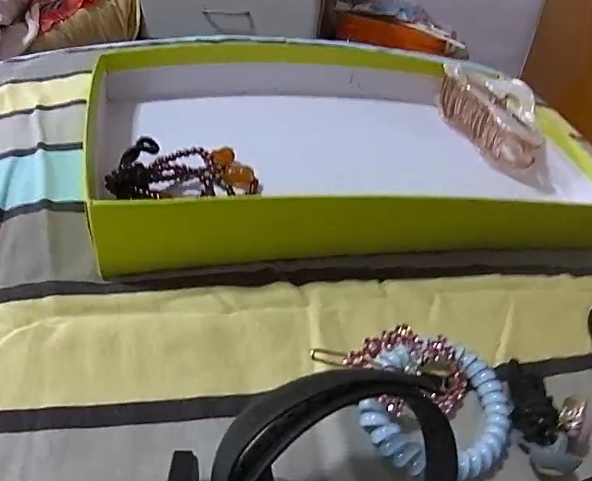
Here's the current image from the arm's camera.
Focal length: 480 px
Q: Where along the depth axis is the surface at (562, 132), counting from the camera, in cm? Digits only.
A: 27.7
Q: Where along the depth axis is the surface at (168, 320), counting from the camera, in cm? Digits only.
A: 15.6
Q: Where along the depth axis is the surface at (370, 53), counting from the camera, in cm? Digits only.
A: 29.8
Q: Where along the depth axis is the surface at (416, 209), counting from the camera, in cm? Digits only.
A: 18.2
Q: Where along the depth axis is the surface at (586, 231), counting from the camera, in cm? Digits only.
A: 22.7
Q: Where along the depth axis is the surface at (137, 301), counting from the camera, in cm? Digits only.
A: 16.0
